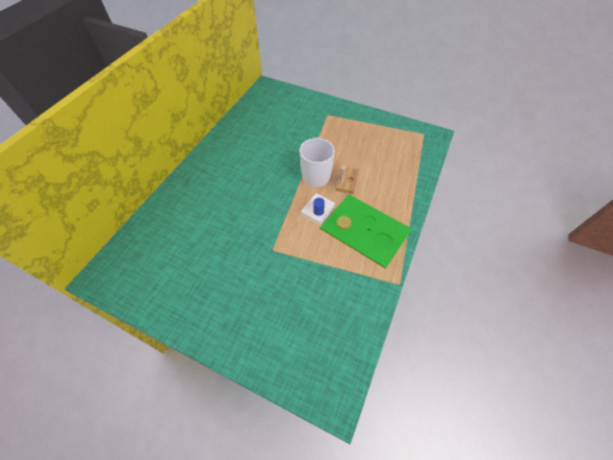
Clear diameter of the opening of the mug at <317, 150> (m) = 0.092
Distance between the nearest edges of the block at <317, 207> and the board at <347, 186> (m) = 0.053
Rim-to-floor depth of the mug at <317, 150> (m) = 0.105
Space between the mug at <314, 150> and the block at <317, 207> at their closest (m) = 0.037
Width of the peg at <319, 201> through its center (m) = 0.032
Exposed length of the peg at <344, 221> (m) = 0.008
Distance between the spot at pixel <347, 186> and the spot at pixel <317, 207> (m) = 0.150
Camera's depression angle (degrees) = 57
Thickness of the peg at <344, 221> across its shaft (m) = 0.039
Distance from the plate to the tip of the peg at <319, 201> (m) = 0.044
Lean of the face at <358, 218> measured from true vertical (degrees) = 89
